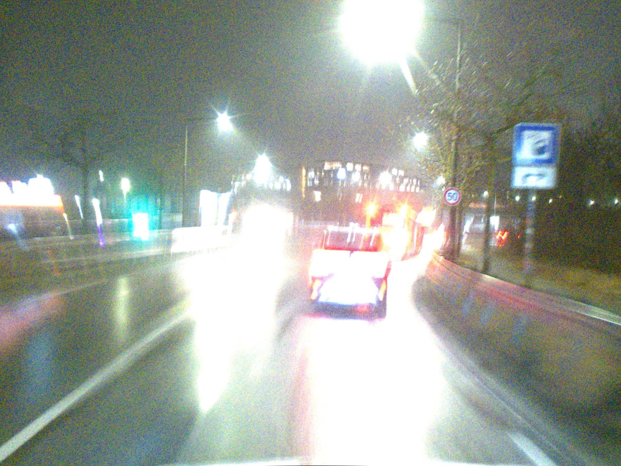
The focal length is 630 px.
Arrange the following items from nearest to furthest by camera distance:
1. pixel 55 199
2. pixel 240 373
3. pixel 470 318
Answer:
pixel 240 373 → pixel 470 318 → pixel 55 199

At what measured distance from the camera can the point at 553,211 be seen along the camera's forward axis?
9.44 metres

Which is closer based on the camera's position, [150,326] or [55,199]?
[150,326]

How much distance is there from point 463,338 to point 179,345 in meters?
3.93

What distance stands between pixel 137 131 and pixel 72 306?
15.4 metres

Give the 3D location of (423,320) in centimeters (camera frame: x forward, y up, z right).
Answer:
(1169, -156, 211)

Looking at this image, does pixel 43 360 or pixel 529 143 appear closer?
pixel 43 360

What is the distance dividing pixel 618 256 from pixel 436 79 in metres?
15.5

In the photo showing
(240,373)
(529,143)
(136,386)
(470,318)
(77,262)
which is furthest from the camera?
(77,262)

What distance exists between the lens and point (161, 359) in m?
7.53

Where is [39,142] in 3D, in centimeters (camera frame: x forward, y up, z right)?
(2357, 324, -1020)

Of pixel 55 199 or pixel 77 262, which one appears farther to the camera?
pixel 55 199

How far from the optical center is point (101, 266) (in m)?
22.4

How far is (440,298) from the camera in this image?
1444cm

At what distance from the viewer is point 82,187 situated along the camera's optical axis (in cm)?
2511

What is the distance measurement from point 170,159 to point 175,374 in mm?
32998

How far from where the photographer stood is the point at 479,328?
999 centimetres

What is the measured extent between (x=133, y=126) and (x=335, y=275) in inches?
636

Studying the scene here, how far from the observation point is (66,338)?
8.94 meters

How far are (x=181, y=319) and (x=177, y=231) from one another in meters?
49.1

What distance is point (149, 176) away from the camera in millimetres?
37951

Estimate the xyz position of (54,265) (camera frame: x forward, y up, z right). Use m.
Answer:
(21.53, -1.04, -8.78)

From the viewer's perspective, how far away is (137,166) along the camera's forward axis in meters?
38.0
